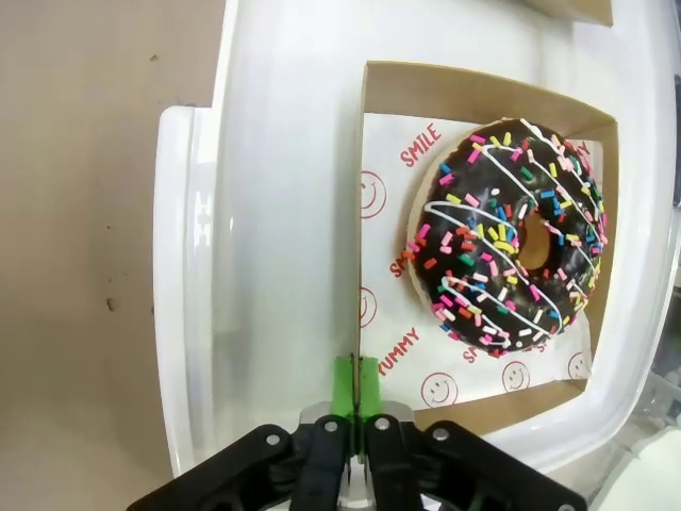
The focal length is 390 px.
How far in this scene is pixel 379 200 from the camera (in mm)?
150

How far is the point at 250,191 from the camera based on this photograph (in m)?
0.136

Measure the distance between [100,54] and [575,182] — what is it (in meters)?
0.193

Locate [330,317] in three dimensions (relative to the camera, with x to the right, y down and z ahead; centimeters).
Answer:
(-0.2, 2.0, 15.4)

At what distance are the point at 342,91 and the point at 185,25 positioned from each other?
6.7cm

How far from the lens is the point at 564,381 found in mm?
184

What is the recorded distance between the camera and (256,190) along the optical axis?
0.447ft

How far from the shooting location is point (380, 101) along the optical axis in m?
0.139

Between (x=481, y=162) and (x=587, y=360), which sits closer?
(x=481, y=162)

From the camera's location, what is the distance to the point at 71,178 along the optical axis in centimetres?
12.5

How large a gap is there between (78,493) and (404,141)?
9.88 inches

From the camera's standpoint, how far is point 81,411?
148mm

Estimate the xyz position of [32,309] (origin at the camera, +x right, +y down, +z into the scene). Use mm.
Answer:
(-134, 18, 134)

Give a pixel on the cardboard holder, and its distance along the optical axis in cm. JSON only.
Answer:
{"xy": [485, 94], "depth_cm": 13.4}

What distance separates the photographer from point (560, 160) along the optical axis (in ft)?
0.422

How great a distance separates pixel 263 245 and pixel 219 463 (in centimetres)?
8.0
